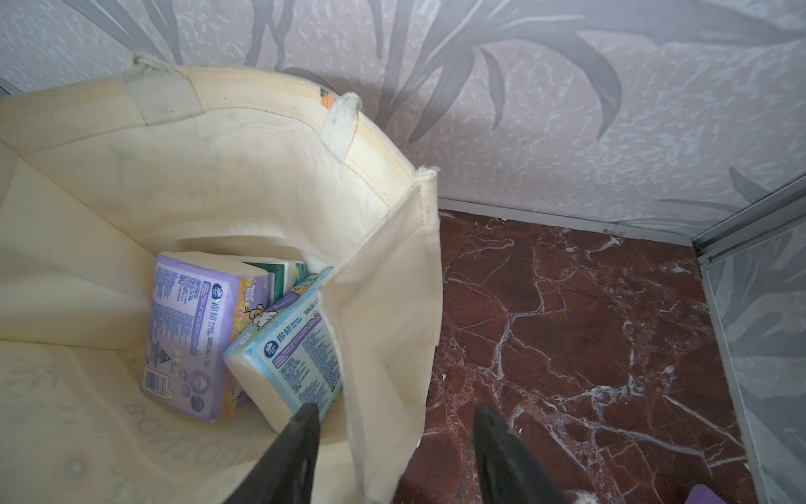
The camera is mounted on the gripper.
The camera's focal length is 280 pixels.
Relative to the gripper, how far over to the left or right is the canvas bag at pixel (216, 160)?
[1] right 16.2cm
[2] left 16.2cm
2
